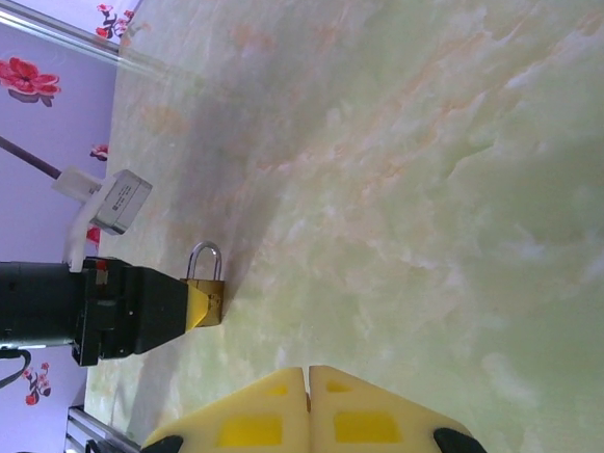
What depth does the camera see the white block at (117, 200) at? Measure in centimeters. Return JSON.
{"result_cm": 27.3}
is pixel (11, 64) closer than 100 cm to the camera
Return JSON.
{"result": true}
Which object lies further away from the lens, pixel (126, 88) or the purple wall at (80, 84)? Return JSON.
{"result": "purple wall at (80, 84)"}
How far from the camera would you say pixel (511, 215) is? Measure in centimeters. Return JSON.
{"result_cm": 18.1}
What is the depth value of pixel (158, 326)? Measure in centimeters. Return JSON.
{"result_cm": 27.8}
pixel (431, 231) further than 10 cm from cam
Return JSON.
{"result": true}
